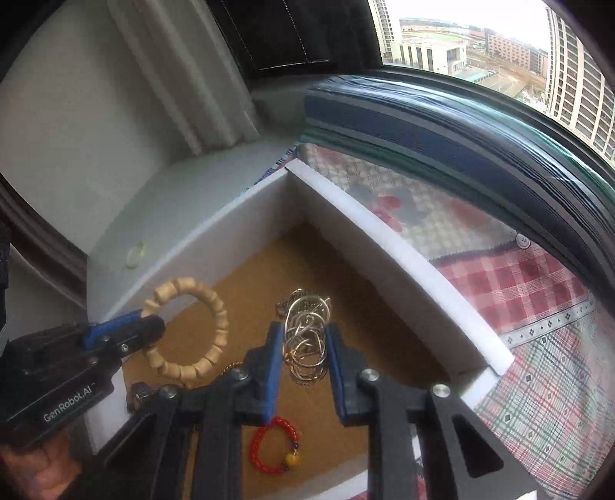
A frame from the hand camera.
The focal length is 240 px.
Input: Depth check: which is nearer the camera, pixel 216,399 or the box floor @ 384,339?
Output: pixel 216,399
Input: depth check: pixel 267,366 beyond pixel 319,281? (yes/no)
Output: no
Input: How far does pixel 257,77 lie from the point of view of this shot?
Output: ~561 millimetres
